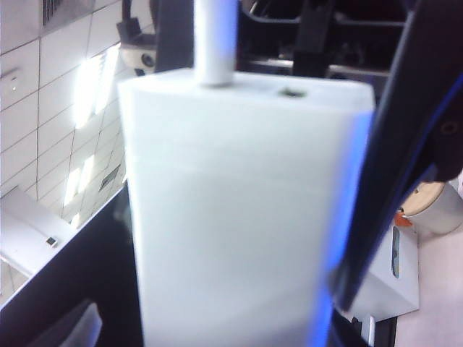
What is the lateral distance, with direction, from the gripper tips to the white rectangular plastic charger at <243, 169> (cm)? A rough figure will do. Something like 1 centimeter right.
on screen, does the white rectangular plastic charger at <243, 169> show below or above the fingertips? The white rectangular plastic charger at <243, 169> appears above the fingertips in the image.
